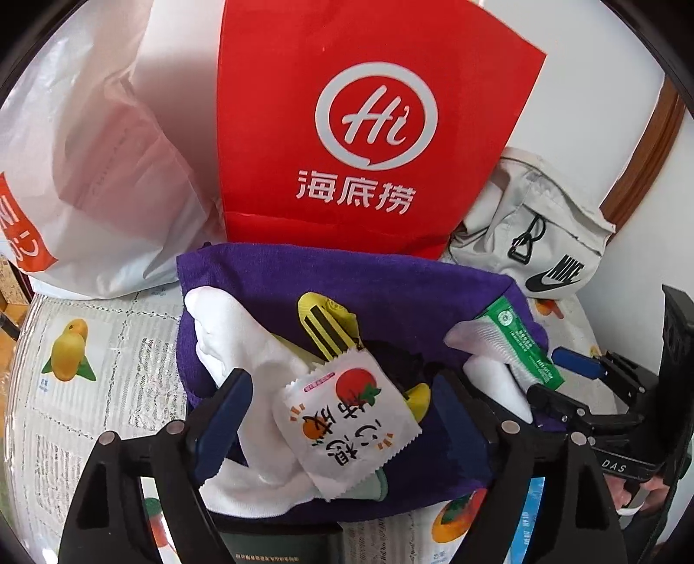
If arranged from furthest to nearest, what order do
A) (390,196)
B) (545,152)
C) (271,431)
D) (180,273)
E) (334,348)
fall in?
(545,152)
(390,196)
(180,273)
(334,348)
(271,431)

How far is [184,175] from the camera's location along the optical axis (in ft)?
0.566

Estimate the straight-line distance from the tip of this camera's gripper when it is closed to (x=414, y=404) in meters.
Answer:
0.047

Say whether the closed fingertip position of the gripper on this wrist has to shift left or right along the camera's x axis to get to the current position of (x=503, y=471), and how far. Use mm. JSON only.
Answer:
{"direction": "right", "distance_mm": 42}

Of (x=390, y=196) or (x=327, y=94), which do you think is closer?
(x=327, y=94)

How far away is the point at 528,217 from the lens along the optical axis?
0.240 m

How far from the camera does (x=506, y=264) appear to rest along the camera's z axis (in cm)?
27.3

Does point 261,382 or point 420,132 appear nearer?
point 261,382

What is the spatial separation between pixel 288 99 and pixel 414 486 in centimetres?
28.4

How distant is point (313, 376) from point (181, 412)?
0.116 m

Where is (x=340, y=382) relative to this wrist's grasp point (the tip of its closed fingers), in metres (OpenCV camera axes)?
(-0.001, 0.007, 0.002)

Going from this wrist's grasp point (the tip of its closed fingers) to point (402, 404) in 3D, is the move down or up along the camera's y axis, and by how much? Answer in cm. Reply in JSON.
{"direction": "down", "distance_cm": 2.0}

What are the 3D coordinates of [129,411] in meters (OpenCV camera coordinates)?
(-0.166, 0.085, 0.144)

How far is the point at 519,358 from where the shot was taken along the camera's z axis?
0.758ft

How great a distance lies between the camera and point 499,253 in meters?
0.270

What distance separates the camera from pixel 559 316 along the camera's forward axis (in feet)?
1.101

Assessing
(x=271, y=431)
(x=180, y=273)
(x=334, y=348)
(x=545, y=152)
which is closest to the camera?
(x=271, y=431)

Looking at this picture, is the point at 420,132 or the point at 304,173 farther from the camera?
the point at 304,173

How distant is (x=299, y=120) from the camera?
0.148 meters

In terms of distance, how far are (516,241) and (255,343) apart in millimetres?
292

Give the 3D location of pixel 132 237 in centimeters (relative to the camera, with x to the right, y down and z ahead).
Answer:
(-15.3, -4.6, 14.5)

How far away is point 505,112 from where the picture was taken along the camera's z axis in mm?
136

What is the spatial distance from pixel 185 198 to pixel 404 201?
0.185 meters

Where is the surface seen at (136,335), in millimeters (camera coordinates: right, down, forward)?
(-178, 29, 178)

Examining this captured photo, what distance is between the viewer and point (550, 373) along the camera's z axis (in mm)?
211

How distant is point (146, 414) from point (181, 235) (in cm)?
15.0

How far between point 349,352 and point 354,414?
0.034 m
